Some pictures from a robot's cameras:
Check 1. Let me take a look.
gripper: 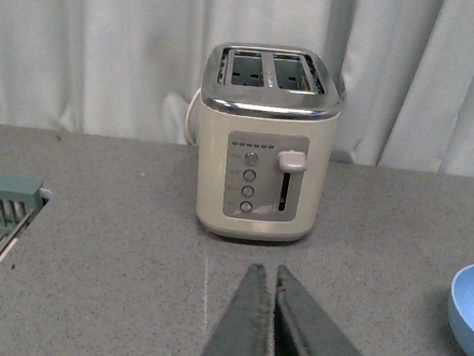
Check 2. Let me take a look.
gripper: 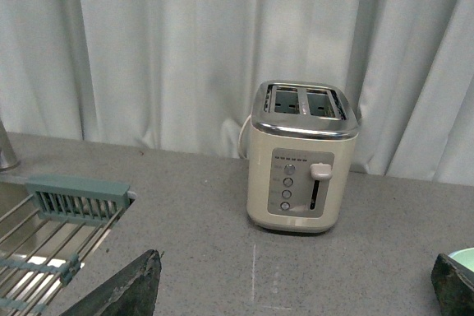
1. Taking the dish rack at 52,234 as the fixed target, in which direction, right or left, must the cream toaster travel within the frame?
left
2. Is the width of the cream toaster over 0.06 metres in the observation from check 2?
Yes.
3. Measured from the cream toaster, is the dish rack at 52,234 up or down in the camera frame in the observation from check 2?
down
